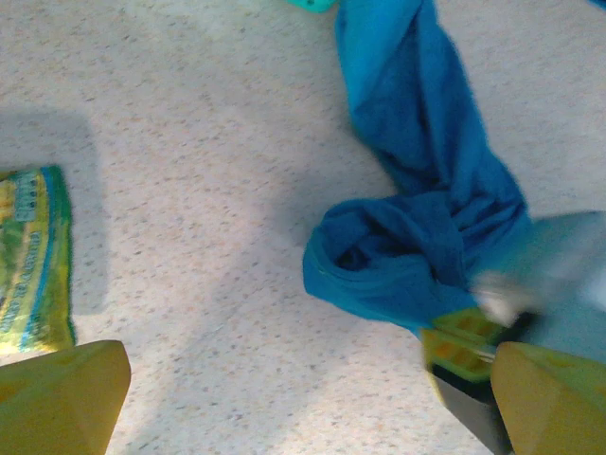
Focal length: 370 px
The blue cloth at x=394, y=260 to the left of the fingertips? -> No.
Look at the blue cloth at x=394, y=260: is the yellow-green snack packet to its left or its right in the photo? -> left
Is a 34 cm forward movement of the gripper going to overshoot the blue cloth at x=394, y=260 with the fingertips? -> Yes.
